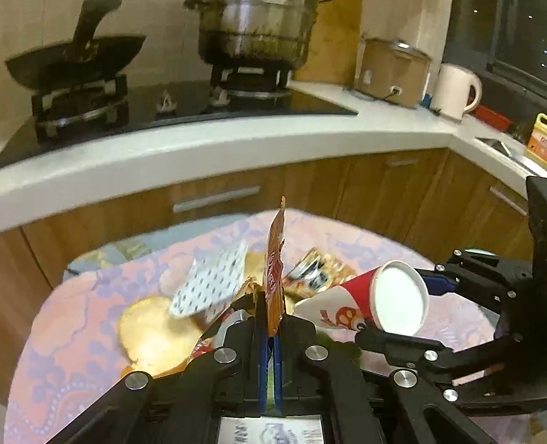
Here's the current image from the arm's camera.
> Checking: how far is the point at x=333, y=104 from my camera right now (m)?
approx. 0.618 meters
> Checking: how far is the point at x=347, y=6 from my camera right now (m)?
approx. 0.878 meters
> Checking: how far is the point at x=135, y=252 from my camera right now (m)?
approx. 0.311 meters
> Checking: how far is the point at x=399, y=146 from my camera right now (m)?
approx. 0.601 meters
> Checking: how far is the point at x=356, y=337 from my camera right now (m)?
approx. 0.158 meters
